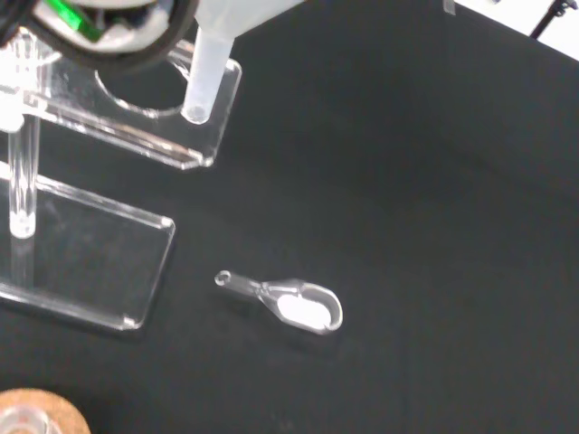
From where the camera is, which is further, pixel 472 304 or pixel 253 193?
pixel 472 304

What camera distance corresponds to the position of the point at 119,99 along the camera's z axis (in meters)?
0.49

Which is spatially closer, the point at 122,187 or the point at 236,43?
the point at 122,187

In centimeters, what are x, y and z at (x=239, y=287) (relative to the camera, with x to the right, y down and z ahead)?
(-4.2, 5.6, 43.9)

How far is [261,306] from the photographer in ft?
1.46

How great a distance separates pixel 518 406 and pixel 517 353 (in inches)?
1.99

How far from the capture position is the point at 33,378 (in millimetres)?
353

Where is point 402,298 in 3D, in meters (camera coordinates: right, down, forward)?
(0.100, 0.074, 0.503)

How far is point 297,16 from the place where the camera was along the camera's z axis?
66.7 centimetres

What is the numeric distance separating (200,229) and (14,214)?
0.451 ft

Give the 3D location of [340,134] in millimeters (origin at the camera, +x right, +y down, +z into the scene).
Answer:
(51, -89, 588)

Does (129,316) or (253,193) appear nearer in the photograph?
(129,316)

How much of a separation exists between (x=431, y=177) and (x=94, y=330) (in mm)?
387

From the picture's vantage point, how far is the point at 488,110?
0.72 m

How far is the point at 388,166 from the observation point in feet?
1.94

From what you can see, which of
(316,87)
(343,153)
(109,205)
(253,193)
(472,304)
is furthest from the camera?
(316,87)

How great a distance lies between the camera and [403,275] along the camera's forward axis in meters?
0.52

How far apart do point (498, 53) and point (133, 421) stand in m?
0.71

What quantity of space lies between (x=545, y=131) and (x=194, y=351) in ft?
1.90

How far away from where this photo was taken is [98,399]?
0.36 metres

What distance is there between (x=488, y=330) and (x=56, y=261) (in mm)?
382

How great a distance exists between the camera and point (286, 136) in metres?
0.56

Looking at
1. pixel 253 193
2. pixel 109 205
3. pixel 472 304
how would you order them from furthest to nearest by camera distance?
pixel 472 304 → pixel 253 193 → pixel 109 205
